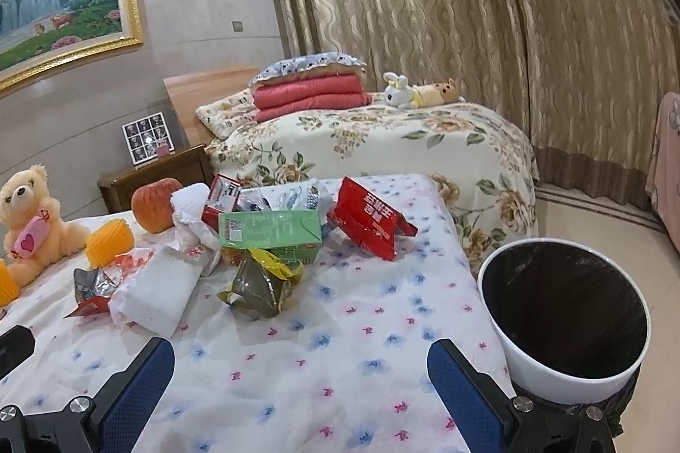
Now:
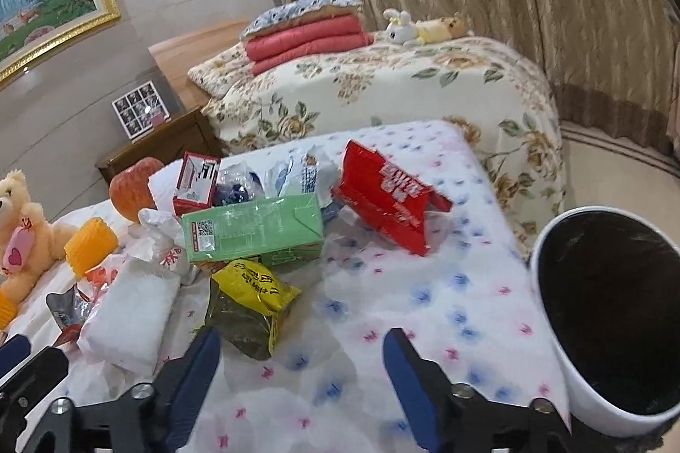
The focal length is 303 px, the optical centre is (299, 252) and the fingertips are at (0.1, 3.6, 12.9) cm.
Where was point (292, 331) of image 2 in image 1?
[293, 305]
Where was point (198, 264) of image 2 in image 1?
[224, 253]
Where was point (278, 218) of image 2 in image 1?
[289, 224]
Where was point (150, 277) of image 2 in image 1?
[179, 261]
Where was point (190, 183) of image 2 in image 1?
[218, 197]
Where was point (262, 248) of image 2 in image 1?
[277, 243]
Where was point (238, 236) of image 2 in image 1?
[260, 233]
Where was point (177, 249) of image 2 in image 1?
[200, 246]
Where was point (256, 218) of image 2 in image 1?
[274, 223]
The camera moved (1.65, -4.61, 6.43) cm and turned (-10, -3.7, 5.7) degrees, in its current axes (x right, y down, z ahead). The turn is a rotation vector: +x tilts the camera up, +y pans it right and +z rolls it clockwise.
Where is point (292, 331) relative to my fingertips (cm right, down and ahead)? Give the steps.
Match in image 1: (293, 305)
Lens distortion: small
Corrected for the turn = (293, 305) rotated by (10, 3.7, -5.7) degrees = (315, 251)
Disparity in y = 251 − 331 = -80 px
Pixels from centre = 251 − 252 = -1 px
Depth = (focal length × move down − pixels from centre × move ahead) / disparity = (303 × (-4.61) − (-1) × 6.43) / (-80) = (-1396.83 − (-6.43)) / (-80) = -1390.4 / (-80) = 17.4 cm
Right of the camera = (x − centre x) × depth / focal length = (292 − 299) × 17.4 / 303 = -0.4 cm
Down from the camera = (y − centre y) × depth / focal length = (331 − 252) × 17.4 / 303 = 4.5 cm
Offset = (right, down, depth) − fingertips = (-0.4, 4.5, 17.4) − (0.1, 3.6, 12.9) = (-0.5, 0.9, 4.5) cm
Between the fingers? no
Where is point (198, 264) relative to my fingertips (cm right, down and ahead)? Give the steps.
Match in image 1: (224, 253)
Lens distortion: small
Corrected for the turn = (224, 253) rotated by (10, 3.7, -5.7) degrees = (242, 207)
Disparity in y = 207 − 264 = -57 px
Pixels from centre = 207 − 252 = -45 px
Depth = (focal length × move down − pixels from centre × move ahead) / disparity = (303 × (-4.61) − (-45) × 6.43) / (-57) = (-1396.83 − (-289.35)) / (-57) = -1107.48 / (-57) = 19.4 cm
Right of the camera ≈ -6.8 cm
Down from the camera ≈ 0.8 cm
Offset = (right, down, depth) − fingertips = (-6.8, 0.8, 19.4) − (0.1, 3.6, 12.9) = (-6.9, -2.8, 6.5) cm
Between the fingers? no
